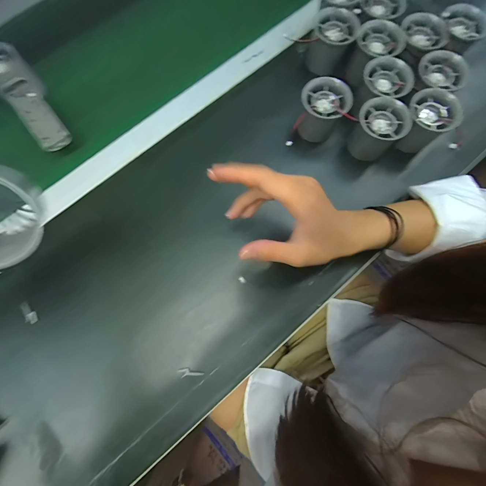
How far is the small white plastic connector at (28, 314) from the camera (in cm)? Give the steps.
Opposite edges: (24, 301), (33, 324)
True size ≈ 2.9 cm
Size in the image = √((33 - 24)² + (324 - 301)²) = 25 px
Focal length ≈ 250 px
Depth = focal length · true size / size in the image = 250 · 2.9 / 25 = 29.0 cm
